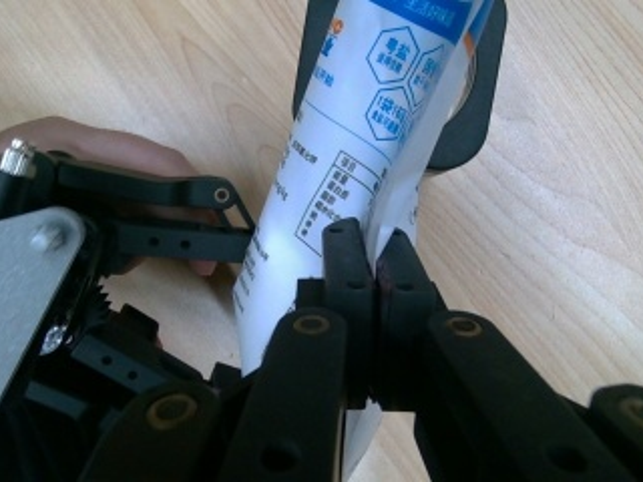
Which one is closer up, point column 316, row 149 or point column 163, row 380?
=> point column 316, row 149
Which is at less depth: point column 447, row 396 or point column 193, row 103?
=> point column 447, row 396
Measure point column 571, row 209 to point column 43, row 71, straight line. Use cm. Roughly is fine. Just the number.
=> 31
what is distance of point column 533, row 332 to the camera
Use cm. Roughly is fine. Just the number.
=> 24
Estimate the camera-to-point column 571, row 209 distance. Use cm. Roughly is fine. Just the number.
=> 24
